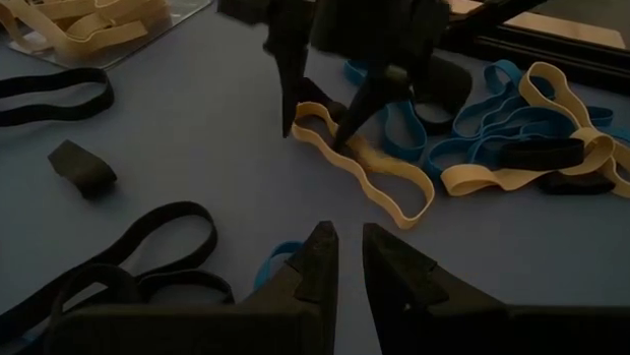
[request] Camera distance of pixel (364, 21) in mm?
[reply] 173 millimeters
[request] Camera distance of pixel (477, 95) in mm?
[reply] 351 millimeters
[request] Camera distance of pixel (604, 265) in mm?
[reply] 228 millimeters
[request] Camera distance of pixel (226, 136) in mm?
[reply] 298 millimeters
[request] Camera distance of pixel (432, 255) in mm?
[reply] 229 millimeters
[request] Camera distance of pixel (595, 246) in mm?
[reply] 238 millimeters
[request] Using depth, how far is pixel (352, 86) from pixel (364, 21) in mm?
[reply] 182 millimeters
